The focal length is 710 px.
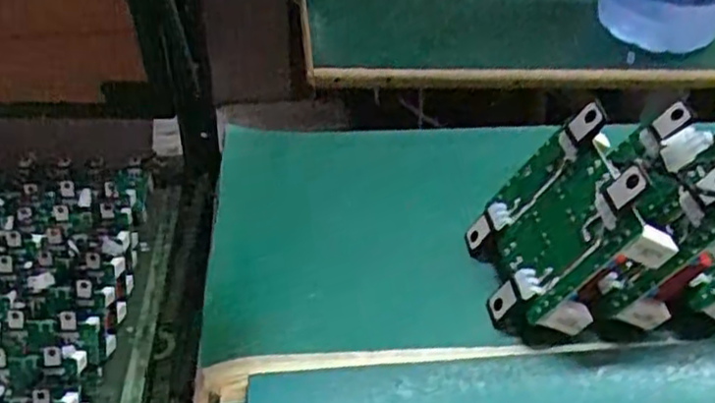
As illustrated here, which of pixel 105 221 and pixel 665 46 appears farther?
pixel 105 221

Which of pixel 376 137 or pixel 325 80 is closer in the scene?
pixel 376 137

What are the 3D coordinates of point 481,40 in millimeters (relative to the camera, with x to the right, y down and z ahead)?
(187, -241, 1067)

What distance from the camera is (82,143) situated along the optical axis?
966 mm

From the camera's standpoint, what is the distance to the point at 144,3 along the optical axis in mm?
596

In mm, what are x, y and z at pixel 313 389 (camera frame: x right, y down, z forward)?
(-19, 83, 311)

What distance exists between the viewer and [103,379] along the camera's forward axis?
72.8 centimetres

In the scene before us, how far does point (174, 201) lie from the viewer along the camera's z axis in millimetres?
910

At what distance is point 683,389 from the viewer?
0.319m

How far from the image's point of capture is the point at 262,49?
0.823 meters

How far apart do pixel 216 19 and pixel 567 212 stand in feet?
1.493

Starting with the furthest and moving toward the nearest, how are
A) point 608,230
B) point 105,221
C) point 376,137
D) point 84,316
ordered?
point 105,221
point 84,316
point 376,137
point 608,230

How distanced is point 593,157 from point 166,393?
62.7 cm

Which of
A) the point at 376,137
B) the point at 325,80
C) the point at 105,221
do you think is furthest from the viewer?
the point at 105,221

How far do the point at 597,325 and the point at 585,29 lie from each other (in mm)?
770

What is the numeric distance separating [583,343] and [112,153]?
0.789 m

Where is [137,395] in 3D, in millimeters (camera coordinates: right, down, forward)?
(-210, 186, 680)

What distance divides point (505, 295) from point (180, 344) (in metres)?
0.515

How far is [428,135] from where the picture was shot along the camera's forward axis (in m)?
0.464

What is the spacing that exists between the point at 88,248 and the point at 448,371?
545mm

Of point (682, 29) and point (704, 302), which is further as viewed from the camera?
point (682, 29)

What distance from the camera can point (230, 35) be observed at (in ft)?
2.419

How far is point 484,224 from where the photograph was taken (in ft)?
1.241
